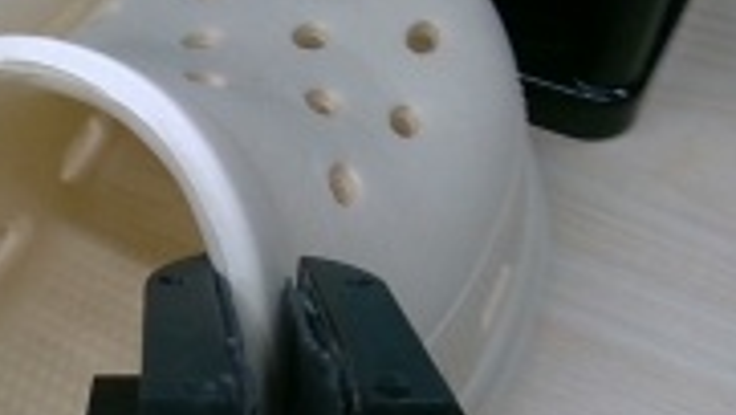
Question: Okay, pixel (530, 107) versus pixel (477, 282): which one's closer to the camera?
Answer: Of pixel (530, 107) and pixel (477, 282), the lower depth value goes to pixel (477, 282).

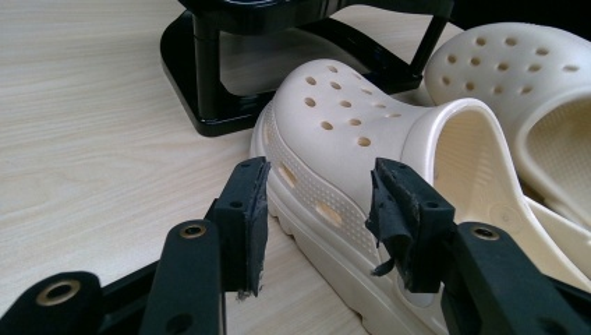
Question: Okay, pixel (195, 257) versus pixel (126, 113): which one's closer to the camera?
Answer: Of pixel (195, 257) and pixel (126, 113), the lower depth value goes to pixel (195, 257).

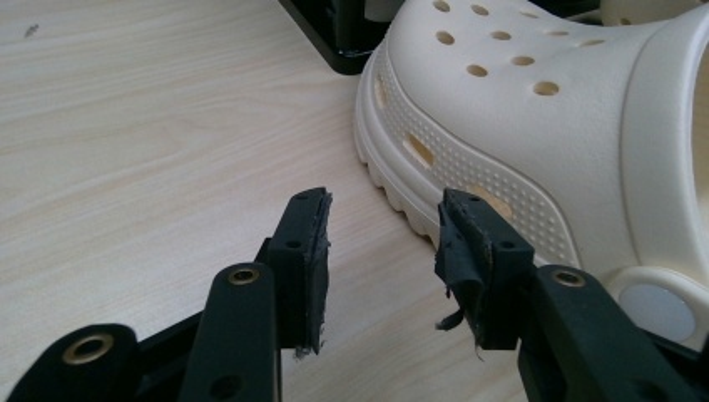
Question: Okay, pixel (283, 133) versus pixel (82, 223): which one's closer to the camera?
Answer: Of pixel (283, 133) and pixel (82, 223), the lower depth value goes to pixel (82, 223).

